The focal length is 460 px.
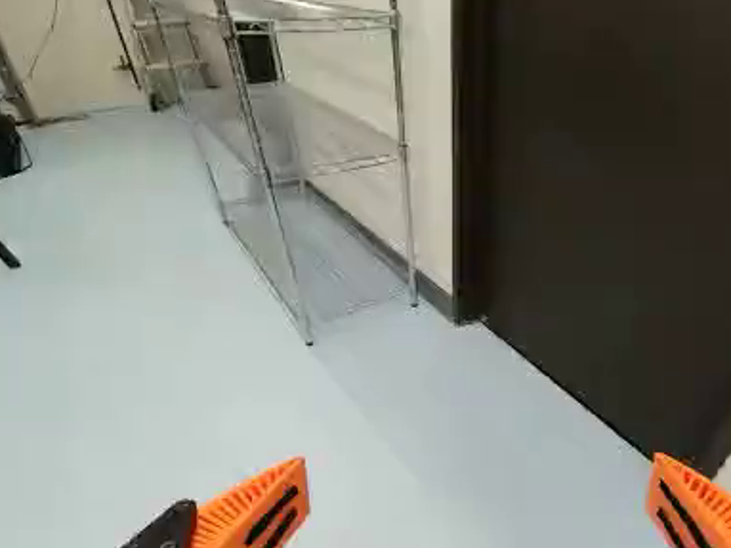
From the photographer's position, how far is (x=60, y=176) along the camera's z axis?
138.45 inches

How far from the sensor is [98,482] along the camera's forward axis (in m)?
1.194

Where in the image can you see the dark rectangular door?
(661, 138)

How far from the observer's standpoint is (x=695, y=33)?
70.2cm

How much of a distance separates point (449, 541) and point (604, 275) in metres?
0.700

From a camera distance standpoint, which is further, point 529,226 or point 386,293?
point 386,293

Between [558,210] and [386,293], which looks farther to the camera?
[386,293]

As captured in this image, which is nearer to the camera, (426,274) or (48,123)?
(426,274)

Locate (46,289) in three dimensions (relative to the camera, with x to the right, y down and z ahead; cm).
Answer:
(-126.6, 9.2, 217.4)

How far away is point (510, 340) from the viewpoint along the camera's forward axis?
1.442m

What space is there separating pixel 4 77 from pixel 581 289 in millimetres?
5612

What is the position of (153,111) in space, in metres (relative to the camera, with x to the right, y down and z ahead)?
(-1.931, -1.466, 5.226)

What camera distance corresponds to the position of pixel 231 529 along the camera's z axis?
0.440ft

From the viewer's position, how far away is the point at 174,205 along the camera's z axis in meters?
2.881

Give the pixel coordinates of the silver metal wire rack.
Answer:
(302, 16)

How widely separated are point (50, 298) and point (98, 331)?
1.332 ft

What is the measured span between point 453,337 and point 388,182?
58.8 centimetres

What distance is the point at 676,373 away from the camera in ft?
2.795

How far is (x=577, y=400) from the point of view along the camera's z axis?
3.901 ft
